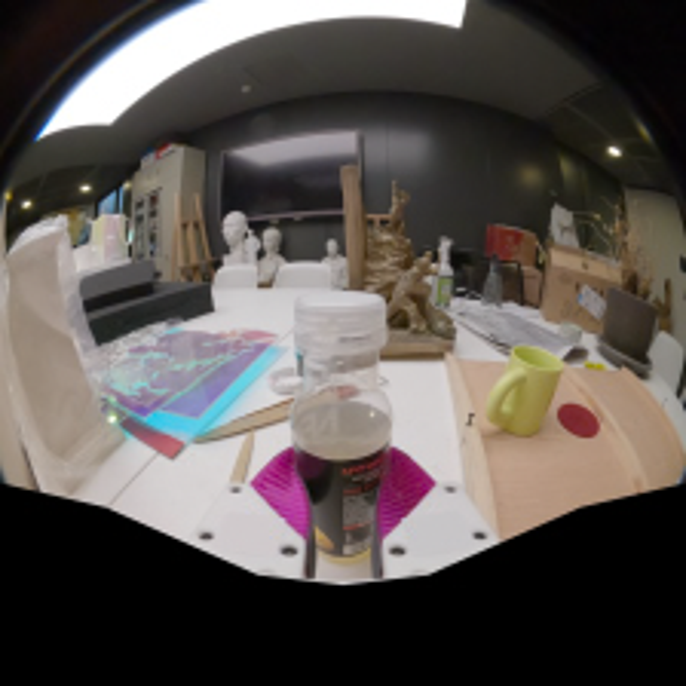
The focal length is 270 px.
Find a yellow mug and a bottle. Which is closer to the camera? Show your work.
Yellow mug: at (522, 396), depth ≈ 25.9 cm
Bottle: at (338, 414), depth ≈ 9.3 cm
Comparison: 9.3 < 25.9
Answer: bottle
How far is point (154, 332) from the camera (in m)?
0.53
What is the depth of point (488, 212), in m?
2.10
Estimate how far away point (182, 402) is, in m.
0.28
